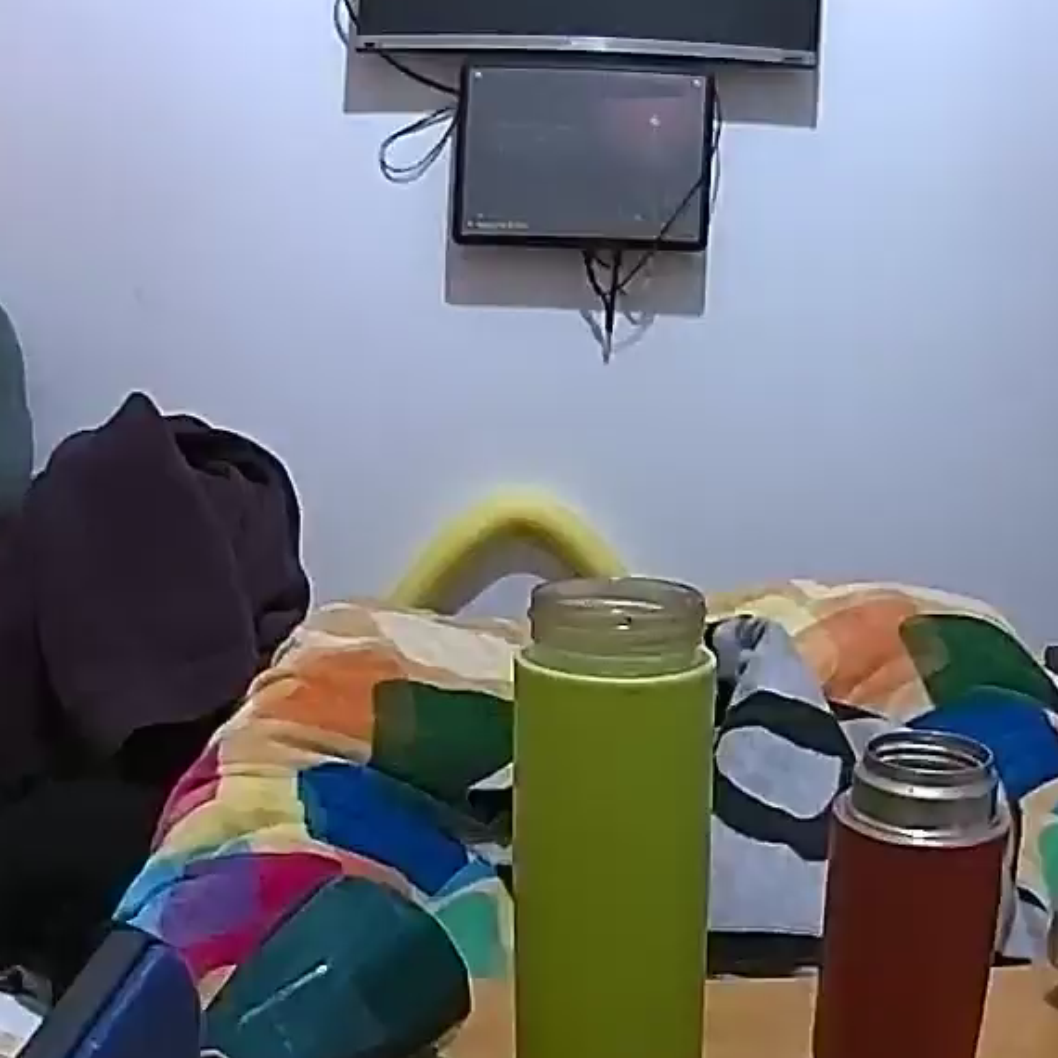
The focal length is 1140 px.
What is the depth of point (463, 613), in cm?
193.3
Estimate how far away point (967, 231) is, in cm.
185.1
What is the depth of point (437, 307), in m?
1.803
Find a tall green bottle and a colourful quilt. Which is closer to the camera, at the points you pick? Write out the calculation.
Tall green bottle: at (619, 670), depth ≈ 33.3 cm
Colourful quilt: at (361, 754), depth ≈ 87.7 cm
Depths: 33.3 < 87.7
Answer: tall green bottle
